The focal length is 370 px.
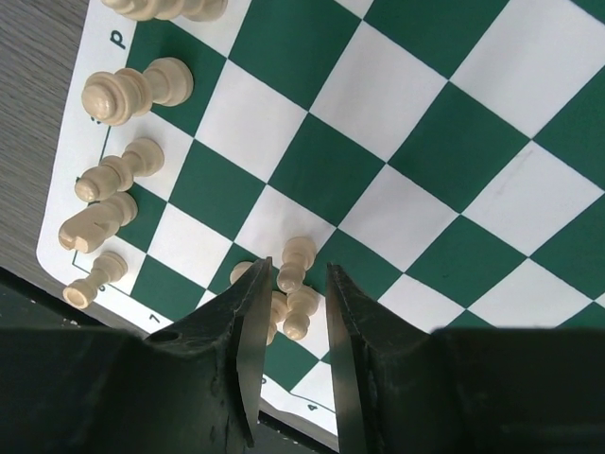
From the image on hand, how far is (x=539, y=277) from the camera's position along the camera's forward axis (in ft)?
0.52

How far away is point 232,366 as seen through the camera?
0.233 feet

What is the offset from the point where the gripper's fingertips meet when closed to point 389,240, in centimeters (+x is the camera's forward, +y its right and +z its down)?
(1.5, 4.1, -1.2)

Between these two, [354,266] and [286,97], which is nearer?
[286,97]

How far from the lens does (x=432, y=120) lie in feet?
0.45

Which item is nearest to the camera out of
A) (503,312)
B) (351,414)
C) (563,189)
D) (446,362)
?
(446,362)

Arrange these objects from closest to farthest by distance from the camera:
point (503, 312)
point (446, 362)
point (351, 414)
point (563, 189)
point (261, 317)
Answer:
point (446, 362) < point (351, 414) < point (261, 317) < point (563, 189) < point (503, 312)

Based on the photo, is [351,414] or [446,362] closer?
[446,362]

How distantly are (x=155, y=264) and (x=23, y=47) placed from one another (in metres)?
0.11

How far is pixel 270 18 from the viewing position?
132mm

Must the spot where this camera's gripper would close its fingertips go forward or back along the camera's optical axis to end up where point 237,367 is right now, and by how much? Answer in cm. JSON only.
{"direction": "back", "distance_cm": 7.4}

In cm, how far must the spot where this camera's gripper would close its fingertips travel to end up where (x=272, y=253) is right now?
3.4

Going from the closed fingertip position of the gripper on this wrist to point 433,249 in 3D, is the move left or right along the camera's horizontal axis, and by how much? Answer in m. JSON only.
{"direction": "right", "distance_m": 0.060}

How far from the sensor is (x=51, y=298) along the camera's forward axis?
0.777ft

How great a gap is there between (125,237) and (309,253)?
101mm

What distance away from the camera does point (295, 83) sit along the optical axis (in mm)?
141

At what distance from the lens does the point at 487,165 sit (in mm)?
141

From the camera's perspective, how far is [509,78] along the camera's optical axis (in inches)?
4.96

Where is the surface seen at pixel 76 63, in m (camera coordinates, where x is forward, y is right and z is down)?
(0.154, -0.096, -0.069)

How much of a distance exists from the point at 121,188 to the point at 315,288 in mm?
99

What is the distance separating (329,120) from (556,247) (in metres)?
0.11

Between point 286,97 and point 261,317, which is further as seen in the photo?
point 286,97

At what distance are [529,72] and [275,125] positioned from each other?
0.303ft

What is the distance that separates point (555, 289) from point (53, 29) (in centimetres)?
23.9

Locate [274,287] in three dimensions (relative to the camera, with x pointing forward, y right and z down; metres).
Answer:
(0.190, -0.015, 0.031)

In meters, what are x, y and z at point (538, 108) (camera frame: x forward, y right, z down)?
(0.128, 0.082, -0.041)

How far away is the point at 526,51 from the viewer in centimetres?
12.1
